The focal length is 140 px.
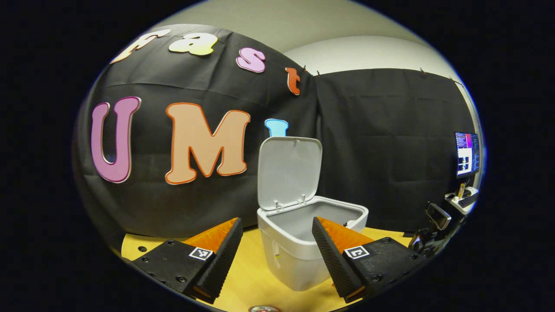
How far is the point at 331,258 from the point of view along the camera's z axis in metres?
0.072

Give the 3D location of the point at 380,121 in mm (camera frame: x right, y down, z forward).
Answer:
(704, -299, 702)

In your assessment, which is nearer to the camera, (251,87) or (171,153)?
(171,153)

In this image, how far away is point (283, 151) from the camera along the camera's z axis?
0.290 metres

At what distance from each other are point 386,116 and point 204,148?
111.1cm

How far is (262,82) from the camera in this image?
59.2cm

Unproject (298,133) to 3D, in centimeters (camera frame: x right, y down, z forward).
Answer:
(12.9, -17.9, 77.4)

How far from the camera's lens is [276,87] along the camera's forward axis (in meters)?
0.665

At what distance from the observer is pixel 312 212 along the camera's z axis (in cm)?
36.2

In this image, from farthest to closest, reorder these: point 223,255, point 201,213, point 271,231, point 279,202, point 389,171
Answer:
point 389,171, point 201,213, point 279,202, point 271,231, point 223,255

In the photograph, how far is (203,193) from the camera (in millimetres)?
430

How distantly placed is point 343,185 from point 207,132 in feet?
2.910

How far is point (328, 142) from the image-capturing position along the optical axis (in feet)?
3.049

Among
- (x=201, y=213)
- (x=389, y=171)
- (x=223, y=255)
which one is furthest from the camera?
(x=389, y=171)

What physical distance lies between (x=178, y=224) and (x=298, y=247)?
461 mm

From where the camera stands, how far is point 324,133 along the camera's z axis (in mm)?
937

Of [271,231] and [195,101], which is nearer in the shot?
[271,231]

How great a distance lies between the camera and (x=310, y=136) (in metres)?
0.840

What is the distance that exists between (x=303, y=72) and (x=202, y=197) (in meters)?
1.113

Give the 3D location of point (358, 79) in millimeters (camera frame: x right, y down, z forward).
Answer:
(643, -721, 755)

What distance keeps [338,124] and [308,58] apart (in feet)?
2.836

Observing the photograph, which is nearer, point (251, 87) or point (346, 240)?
point (346, 240)

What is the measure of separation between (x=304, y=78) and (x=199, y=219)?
3.791 ft
